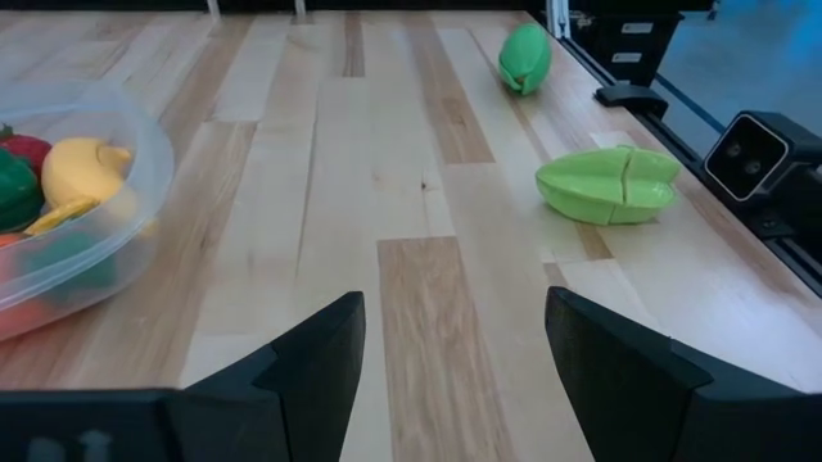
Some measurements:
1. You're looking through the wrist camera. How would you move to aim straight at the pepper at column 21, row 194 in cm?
left by 21.1 cm, up by 0.4 cm
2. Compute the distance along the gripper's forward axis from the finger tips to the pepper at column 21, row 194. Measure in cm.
~10.6 cm
